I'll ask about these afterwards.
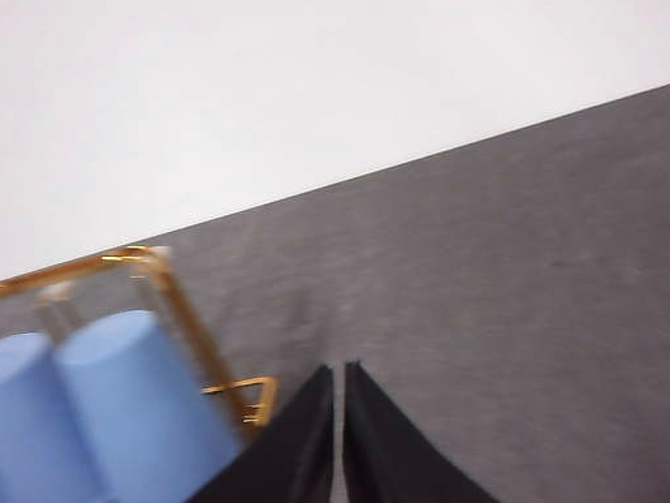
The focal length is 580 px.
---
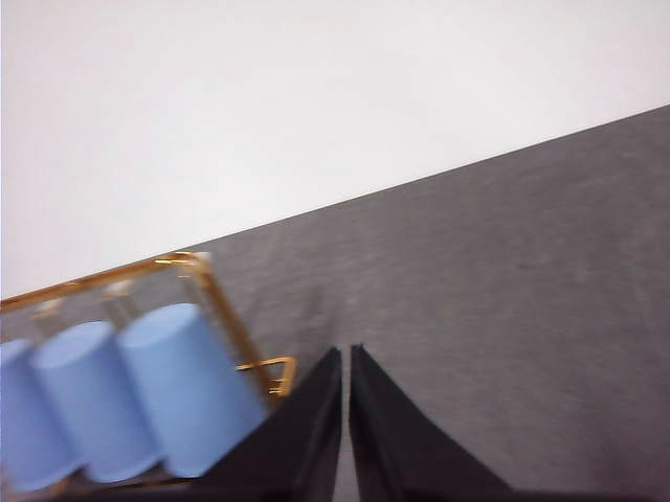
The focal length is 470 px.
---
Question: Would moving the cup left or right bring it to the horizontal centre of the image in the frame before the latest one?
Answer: Right

